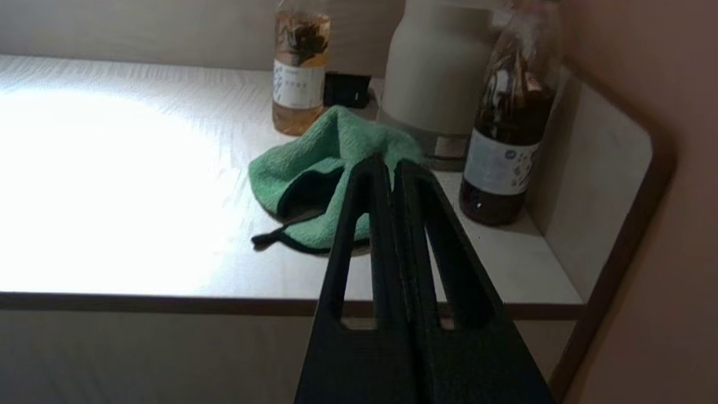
For point 530,259 versus point 38,338, closer to the camera is point 38,338.
For point 653,249 versus point 560,182, closer to the camera is point 653,249.
For point 41,371 versus point 91,107, closer to the camera is point 41,371.
The range from the camera to point 322,184 is 47.9 centimetres.
A string stretched from point 38,338 to point 41,371 would measure 3.8 centimetres.
The real-world distance between point 322,184 and point 653,249 is approximately 27.9 centimetres.
